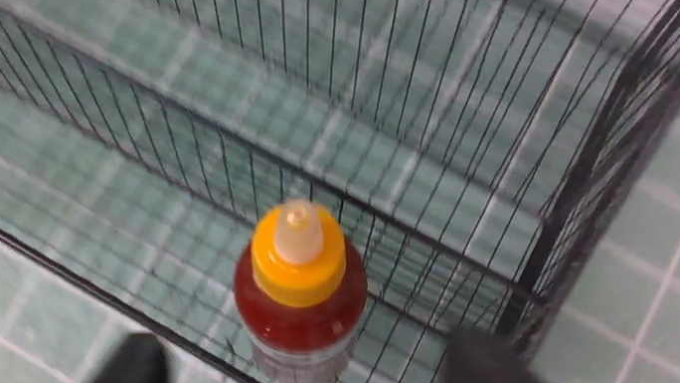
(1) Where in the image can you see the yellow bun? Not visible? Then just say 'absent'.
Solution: absent
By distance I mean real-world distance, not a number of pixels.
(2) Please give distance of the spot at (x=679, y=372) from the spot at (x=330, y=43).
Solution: about 249 millimeters
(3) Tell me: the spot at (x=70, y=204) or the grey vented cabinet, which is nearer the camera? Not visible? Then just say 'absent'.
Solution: absent
